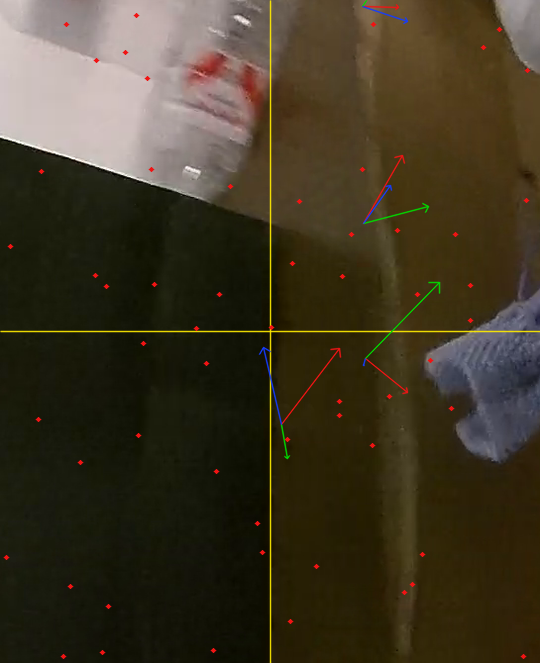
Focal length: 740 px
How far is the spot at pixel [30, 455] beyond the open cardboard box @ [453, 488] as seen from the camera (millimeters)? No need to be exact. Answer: Approx. 122 mm.
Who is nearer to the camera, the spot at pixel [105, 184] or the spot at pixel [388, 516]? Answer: The spot at pixel [388, 516].
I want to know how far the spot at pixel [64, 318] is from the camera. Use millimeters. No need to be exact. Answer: Approx. 329 mm.
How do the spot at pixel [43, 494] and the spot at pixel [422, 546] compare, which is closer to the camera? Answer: The spot at pixel [422, 546].
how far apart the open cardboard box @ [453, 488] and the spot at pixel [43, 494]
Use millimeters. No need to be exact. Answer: Approx. 194 mm.
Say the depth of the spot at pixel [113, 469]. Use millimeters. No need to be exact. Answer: Approx. 330 mm.
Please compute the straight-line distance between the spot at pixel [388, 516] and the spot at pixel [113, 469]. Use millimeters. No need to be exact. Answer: Approx. 127 mm.
